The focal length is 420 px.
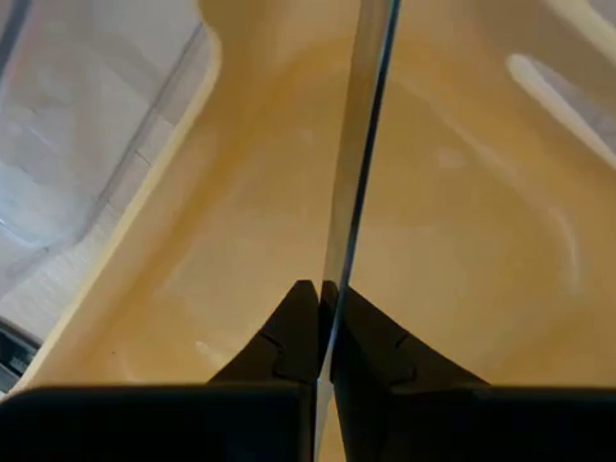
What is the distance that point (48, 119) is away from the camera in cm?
15.3

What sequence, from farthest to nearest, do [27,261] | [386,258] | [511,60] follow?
[27,261] > [386,258] > [511,60]

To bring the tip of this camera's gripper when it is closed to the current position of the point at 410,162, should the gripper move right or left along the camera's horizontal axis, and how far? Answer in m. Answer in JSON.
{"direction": "right", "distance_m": 0.029}

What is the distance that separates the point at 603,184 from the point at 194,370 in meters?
0.171

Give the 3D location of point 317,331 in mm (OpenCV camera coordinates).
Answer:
(2, 19, 77)

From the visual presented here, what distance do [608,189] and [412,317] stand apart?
0.076m

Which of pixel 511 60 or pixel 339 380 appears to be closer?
pixel 339 380

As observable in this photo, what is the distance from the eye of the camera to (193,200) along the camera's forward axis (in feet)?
0.519

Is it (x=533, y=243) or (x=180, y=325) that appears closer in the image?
(x=533, y=243)

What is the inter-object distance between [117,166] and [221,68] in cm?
5.5

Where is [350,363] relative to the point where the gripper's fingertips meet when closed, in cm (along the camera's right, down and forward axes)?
(0.4, 0.7, -3.1)

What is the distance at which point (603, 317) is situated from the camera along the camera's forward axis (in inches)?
6.03

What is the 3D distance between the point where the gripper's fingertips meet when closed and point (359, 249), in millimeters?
46

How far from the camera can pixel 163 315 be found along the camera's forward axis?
17.8 cm

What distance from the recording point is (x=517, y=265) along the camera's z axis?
0.486 ft

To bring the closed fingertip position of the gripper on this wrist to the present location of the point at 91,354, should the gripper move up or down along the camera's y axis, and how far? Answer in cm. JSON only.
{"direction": "down", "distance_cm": 4.1}

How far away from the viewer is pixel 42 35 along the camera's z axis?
142mm

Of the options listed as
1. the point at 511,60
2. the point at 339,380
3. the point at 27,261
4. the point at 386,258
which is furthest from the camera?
the point at 27,261

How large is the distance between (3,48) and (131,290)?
104mm

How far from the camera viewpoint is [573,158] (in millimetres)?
135

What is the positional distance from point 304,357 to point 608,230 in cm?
12.7

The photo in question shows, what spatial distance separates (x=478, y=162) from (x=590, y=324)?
0.244 ft

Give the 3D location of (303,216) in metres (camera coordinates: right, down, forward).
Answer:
(-0.002, -0.005, 0.152)

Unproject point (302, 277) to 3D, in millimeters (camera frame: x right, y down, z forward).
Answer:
(-2, 18, 161)

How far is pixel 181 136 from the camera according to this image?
0.486 ft

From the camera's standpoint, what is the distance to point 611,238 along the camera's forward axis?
143mm
